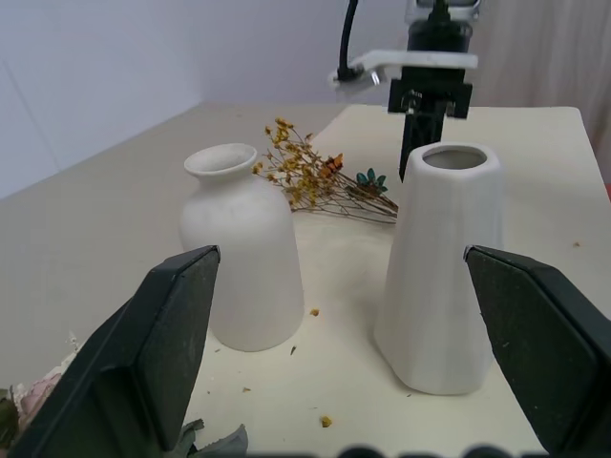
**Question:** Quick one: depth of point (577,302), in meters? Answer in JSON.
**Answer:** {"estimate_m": 0.068}

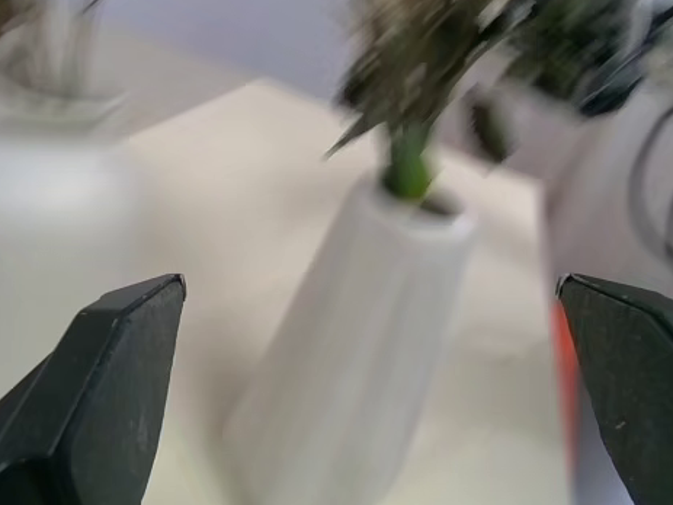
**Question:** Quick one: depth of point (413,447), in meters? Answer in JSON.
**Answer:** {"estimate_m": 0.281}

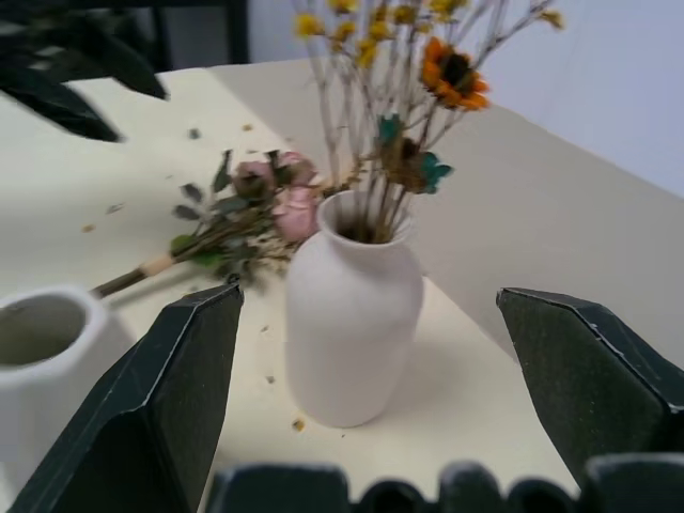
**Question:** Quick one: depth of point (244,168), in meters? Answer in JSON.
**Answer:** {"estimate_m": 0.379}

